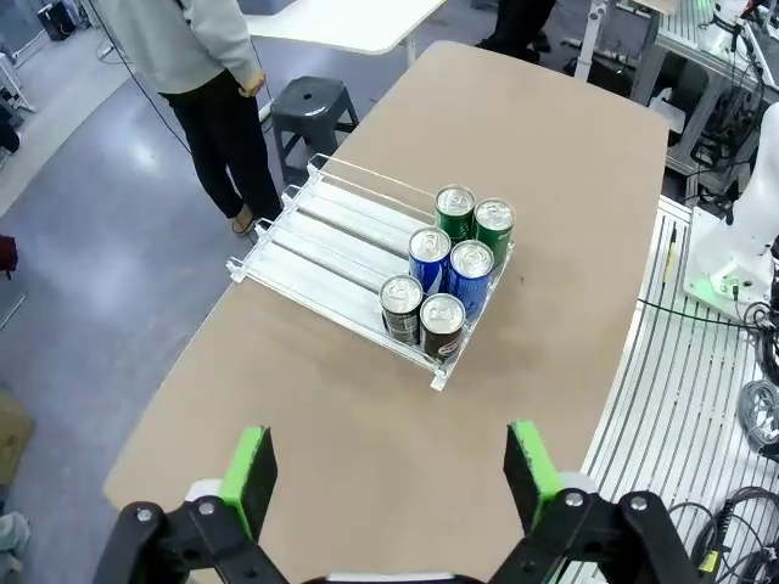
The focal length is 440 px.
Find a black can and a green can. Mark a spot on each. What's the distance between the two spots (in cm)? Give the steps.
Black can: pixel (442, 315), depth ≈ 49.7 cm
Green can: pixel (455, 201), depth ≈ 54.9 cm
Difference in the image plane ≈ 14.6 cm
Depth difference = 54.9 − 49.7 = 5.2 cm
Total distance = √(difference in the image plane² + depth difference²) = √(14.6² + 5.2²) = 15.5 cm
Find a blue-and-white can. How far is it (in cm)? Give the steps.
Location: (429, 243)
Edges: (409, 260), (447, 260)
Apparent size = 447 − 409 = 38 px
Actual size ≈ 4.6 cm
Depth = focal length × actual size / apparent size = 440 × 4.6 / 38 = 53.3 cm
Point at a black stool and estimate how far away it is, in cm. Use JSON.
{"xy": [309, 108], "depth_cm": 156.2}
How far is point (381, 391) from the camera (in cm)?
58.8
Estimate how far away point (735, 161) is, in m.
1.517
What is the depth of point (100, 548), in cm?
122.5
